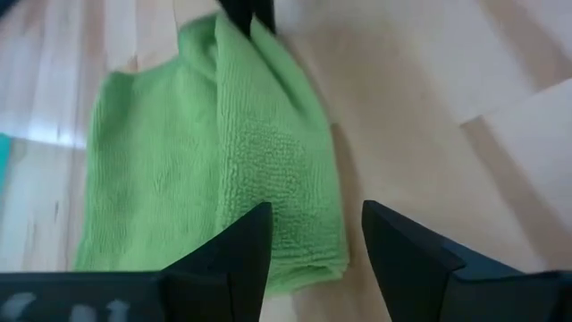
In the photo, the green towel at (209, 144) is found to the left of the gripper.
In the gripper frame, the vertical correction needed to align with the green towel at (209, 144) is 1.0cm up.
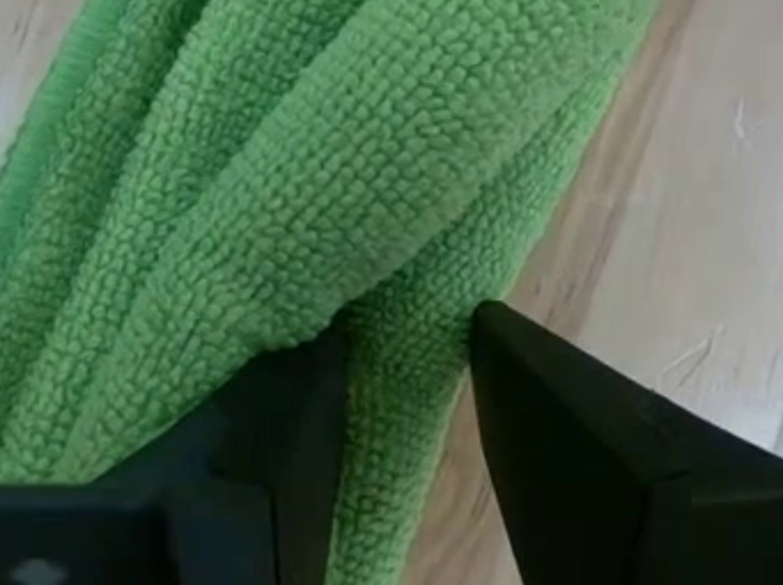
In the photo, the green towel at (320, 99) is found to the left of the gripper.
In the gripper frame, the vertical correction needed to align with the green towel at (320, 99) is 3.8cm up.
